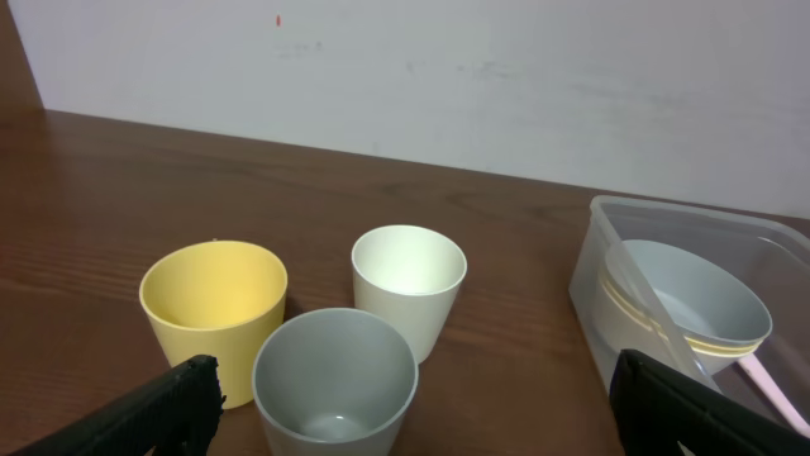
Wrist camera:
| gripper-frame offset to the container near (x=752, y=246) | 11.9 inches to the right; 3.9 inches down; 9.6 inches forward |
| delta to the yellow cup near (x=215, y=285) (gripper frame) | 5.0 inches to the left; 3.1 inches down; 6.1 inches forward |
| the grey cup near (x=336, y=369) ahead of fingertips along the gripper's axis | 4.3 inches |
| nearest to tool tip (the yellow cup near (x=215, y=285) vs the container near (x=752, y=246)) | the yellow cup |
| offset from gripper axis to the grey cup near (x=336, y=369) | 1.7 inches to the left; 4.2 inches down |
